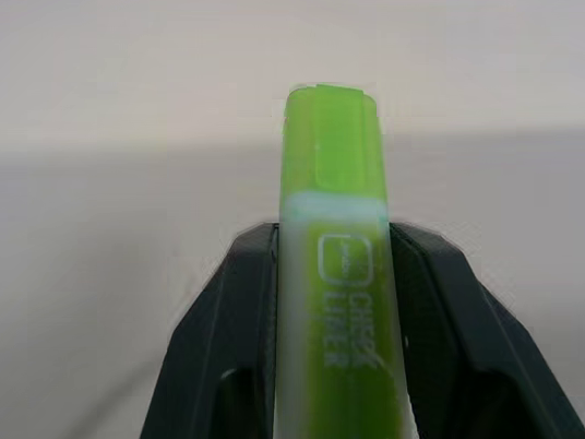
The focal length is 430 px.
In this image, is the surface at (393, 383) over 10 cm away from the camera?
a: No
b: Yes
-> a
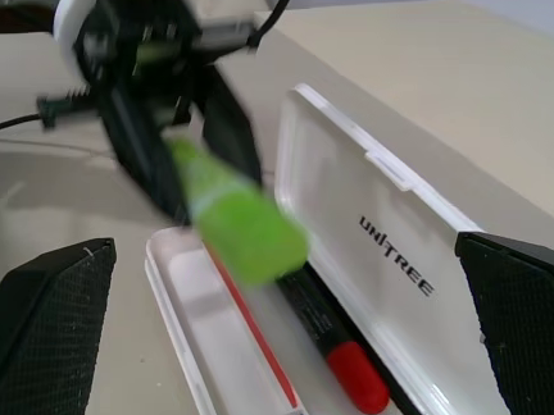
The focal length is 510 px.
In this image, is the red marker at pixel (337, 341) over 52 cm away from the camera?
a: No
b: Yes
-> a
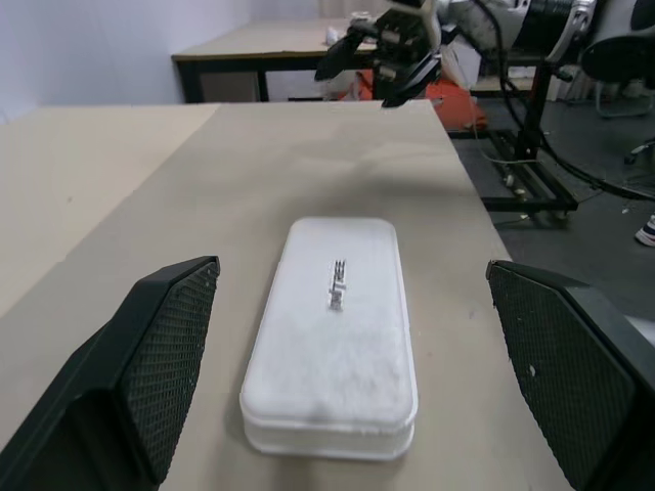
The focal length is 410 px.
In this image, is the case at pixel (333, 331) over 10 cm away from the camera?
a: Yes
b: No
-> a
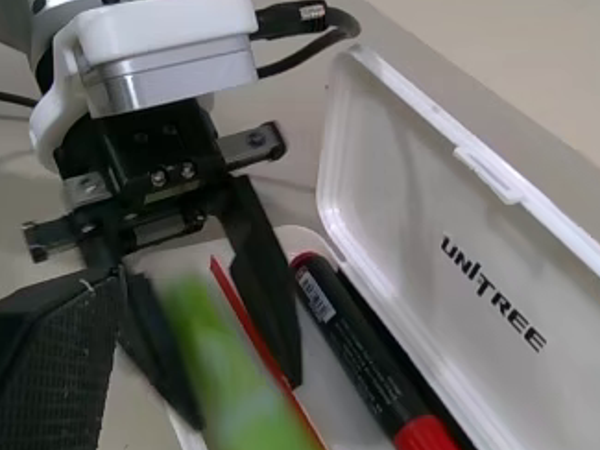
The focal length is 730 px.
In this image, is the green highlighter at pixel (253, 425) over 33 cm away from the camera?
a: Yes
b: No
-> b
